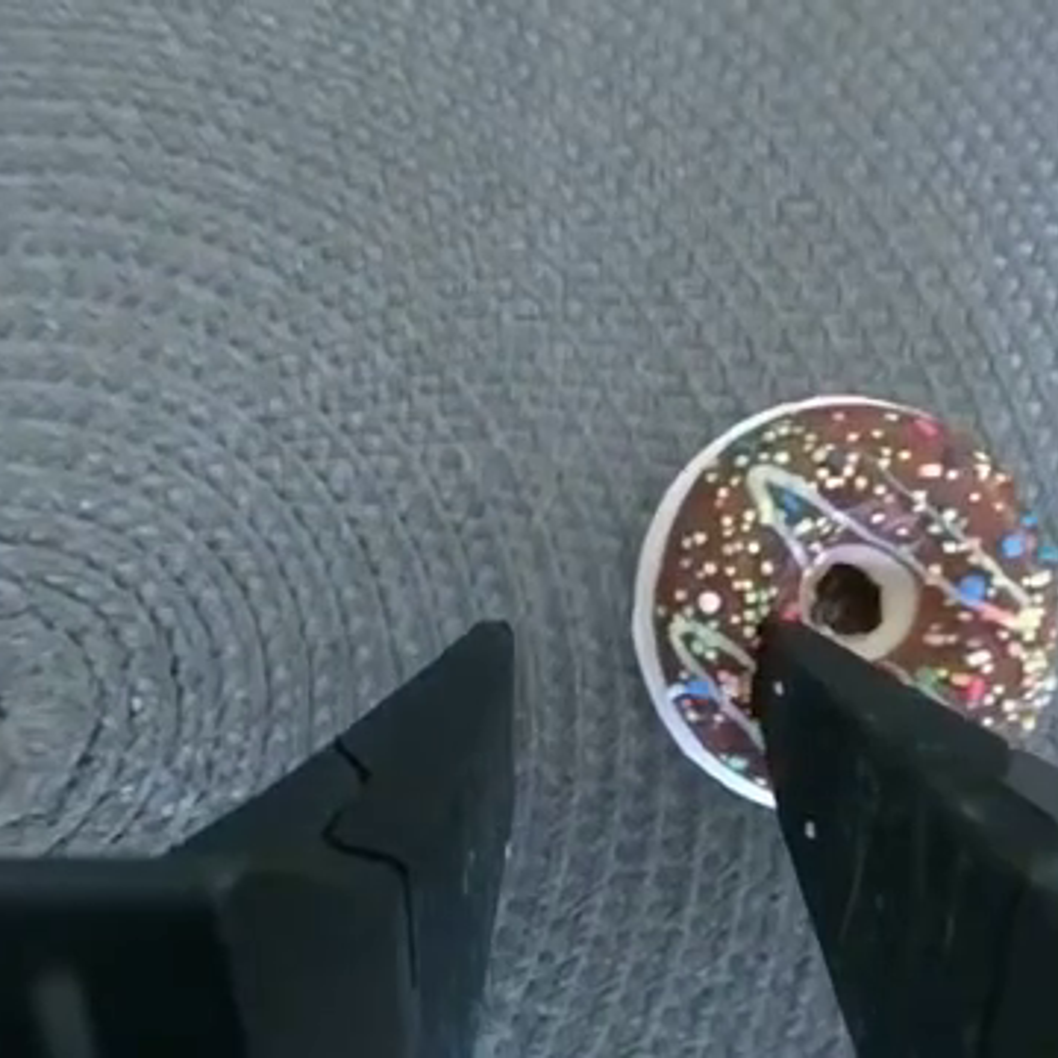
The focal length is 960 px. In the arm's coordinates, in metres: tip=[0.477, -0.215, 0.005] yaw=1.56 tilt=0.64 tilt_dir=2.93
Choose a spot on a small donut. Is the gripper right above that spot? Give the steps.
Small donut: pixel (841, 524)
Going straight down, the gripper lands at: (628, 690)
Gap right in the image ≈ 0.024 m
Gap up in the image ≈ 0.018 m
Image right, in the arm's axes = (cos(yaw), sin(yaw)) = (cos(1.56), sin(1.56)) = (0.011, 1.000)
Image up, in the arm's axes = (-sin(yaw), cos(yaw)) = (-1.000, 0.011)
Move = gap right · image right + gap up · image up = 0.024 · (0.011, 1.000) + 0.018 · (-1.000, 0.011) = (-0.018, 0.024) m
Target = tip + move = (0.477, -0.215) + (-0.018, 0.024) = (0.459, -0.191) m
Distance to move = √((-0.018)² + 0.024²) = 0.030 m
Lined up (within 0.02 m)? 0.030 ≥ 0.02, so no
